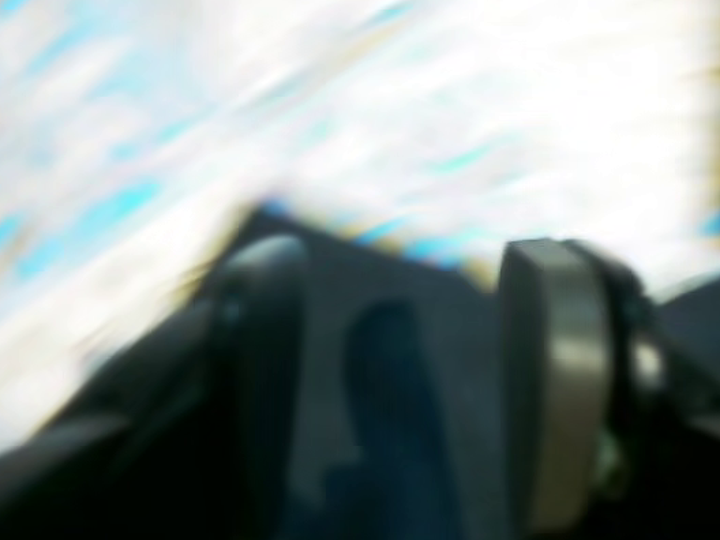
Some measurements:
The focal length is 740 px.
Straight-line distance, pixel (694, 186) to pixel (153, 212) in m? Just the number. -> 0.156
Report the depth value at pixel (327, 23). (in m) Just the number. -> 0.221
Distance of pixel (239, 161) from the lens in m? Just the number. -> 0.210
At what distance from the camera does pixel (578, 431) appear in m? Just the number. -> 0.084
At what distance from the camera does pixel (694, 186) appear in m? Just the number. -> 0.217
